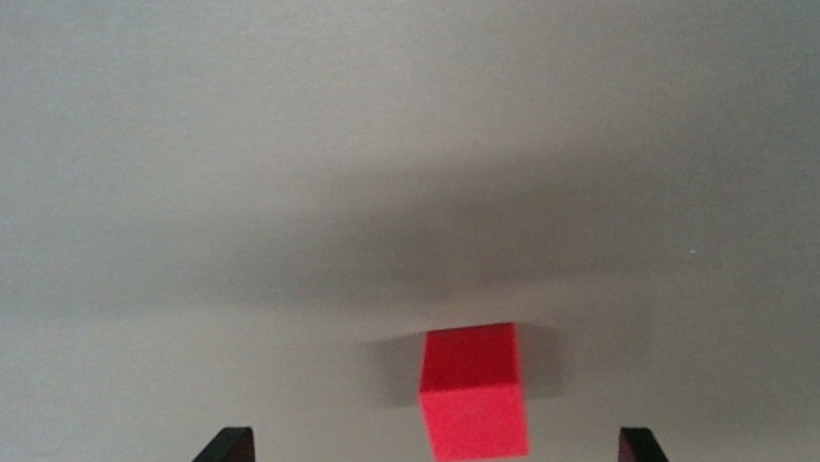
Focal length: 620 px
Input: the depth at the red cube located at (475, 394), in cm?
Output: From where the picture was taken, the red cube located at (475, 394) is about 20.3 centimetres away.
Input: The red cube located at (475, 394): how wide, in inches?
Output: Width-wise, the red cube located at (475, 394) comes in at 1.4 inches.
